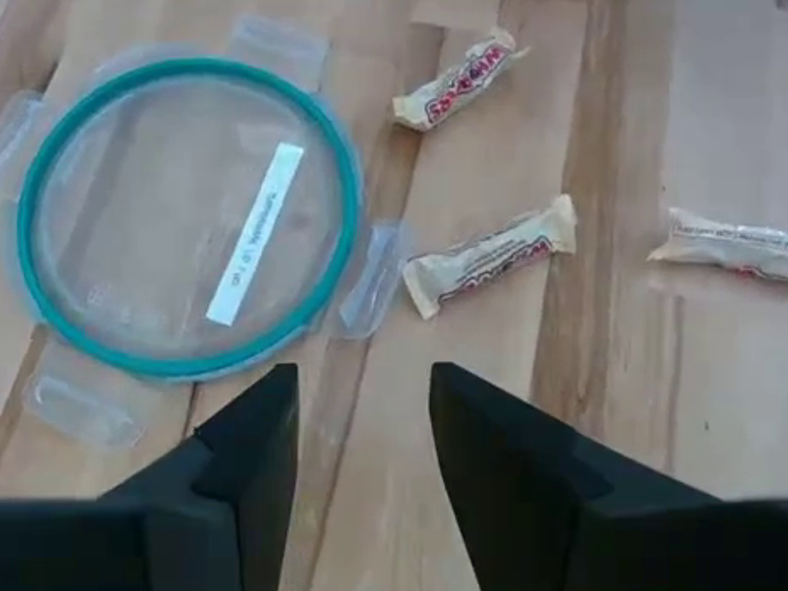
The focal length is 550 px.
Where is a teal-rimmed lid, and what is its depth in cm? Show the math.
Position in the image: (184, 228)
Endpoints: (17, 219), (360, 219)
Apparent size = 360 - 17 = 343 px
Real size: about 16.7 cm
Depth = focal length * real size / apparent size = 550 * 16.7 / 343 = 26.8 cm
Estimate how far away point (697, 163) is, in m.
0.278
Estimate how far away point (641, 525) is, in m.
0.049
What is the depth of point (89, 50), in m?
0.310
